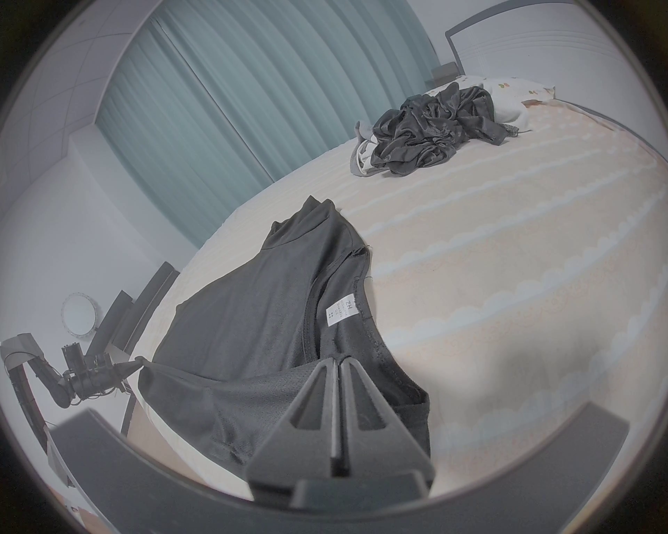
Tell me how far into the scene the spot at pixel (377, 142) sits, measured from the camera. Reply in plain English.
The picture puts the spot at pixel (377, 142) at a depth of 0.331 m.
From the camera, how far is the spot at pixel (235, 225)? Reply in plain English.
From the viewpoint of this photo, the spot at pixel (235, 225) is 0.845 m away.
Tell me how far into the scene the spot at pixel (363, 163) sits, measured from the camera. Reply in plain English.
The estimated depth of the spot at pixel (363, 163) from the camera is 0.378 m.
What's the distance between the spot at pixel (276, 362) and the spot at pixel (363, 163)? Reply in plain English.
In the real scene, the spot at pixel (276, 362) and the spot at pixel (363, 163) are separated by 0.418 m, point to point.
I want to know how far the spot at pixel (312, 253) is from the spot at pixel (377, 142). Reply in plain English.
The vector from the spot at pixel (312, 253) to the spot at pixel (377, 142) has a length of 0.286 m.
